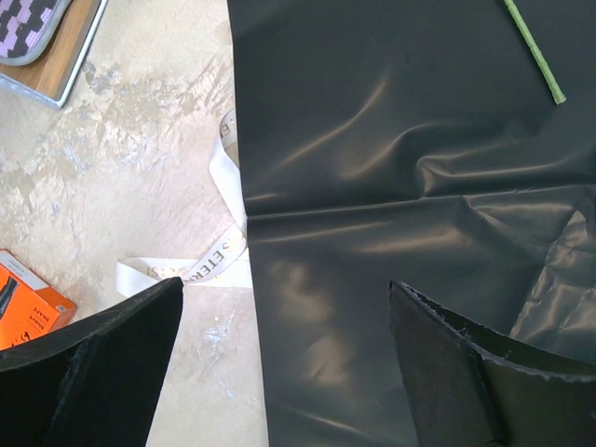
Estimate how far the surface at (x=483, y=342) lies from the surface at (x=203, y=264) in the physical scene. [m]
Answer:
~0.279 m
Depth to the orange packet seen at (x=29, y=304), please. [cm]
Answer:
It's 33.9 cm away.
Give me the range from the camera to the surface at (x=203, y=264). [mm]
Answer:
329 mm, roughly.
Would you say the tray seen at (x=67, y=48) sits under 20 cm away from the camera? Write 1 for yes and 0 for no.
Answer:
0
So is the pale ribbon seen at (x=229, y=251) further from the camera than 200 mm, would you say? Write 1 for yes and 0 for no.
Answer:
1
